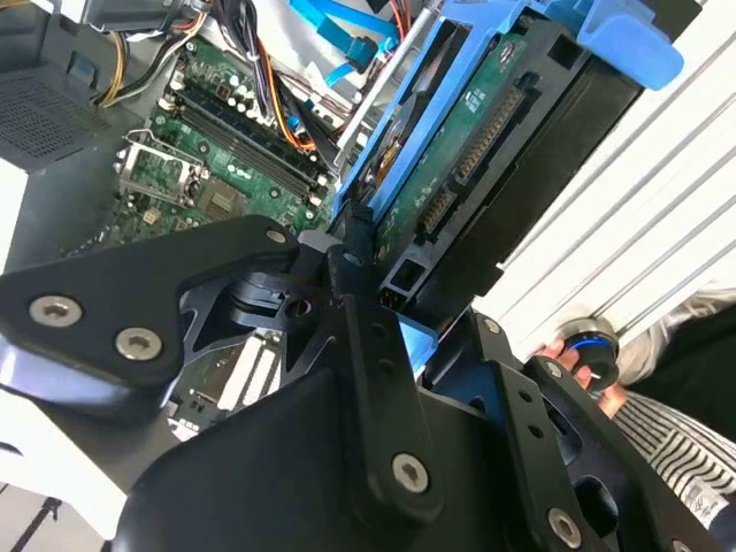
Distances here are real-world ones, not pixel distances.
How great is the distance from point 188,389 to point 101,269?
0.37 metres

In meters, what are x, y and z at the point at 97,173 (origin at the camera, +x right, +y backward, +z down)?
(-0.228, -0.383, -0.084)

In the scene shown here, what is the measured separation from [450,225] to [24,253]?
361 millimetres

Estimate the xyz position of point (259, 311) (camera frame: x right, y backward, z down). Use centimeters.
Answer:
(-2.6, -11.0, 0.9)

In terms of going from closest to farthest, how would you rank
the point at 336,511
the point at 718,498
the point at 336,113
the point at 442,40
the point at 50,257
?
the point at 336,511
the point at 442,40
the point at 336,113
the point at 50,257
the point at 718,498

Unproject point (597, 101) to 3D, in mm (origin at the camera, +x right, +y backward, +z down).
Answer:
(49, -96, -36)

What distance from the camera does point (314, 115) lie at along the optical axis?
0.35 meters

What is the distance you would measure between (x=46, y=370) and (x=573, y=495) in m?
0.08

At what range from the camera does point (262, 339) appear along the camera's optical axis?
1.718 feet

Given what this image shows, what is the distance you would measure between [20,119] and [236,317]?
0.33 m

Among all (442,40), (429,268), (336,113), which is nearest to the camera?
(429,268)

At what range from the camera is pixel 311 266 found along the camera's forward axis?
0.399 feet

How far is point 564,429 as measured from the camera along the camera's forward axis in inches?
4.27

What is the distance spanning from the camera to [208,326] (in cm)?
10.3

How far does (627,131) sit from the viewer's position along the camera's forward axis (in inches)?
15.50

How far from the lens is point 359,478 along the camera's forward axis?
64mm

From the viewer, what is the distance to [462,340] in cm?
12.4

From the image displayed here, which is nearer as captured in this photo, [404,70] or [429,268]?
[429,268]

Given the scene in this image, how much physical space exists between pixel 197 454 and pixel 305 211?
38.7cm

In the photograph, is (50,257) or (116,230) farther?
(116,230)

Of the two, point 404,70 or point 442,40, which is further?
point 404,70

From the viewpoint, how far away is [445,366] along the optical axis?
0.13 m

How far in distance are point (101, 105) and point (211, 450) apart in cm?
42.4
